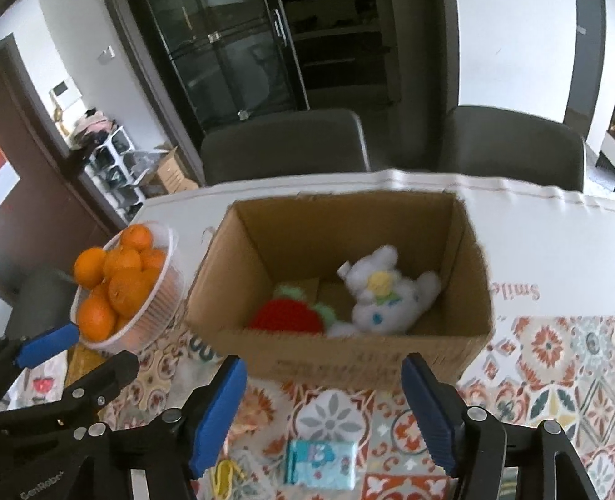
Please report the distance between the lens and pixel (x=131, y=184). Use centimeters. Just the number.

150.4

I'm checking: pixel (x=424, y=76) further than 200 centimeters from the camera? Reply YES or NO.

NO.

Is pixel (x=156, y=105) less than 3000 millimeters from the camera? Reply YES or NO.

YES.

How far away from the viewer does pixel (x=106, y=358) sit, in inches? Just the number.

14.2

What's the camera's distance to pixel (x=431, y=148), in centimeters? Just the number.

146.5

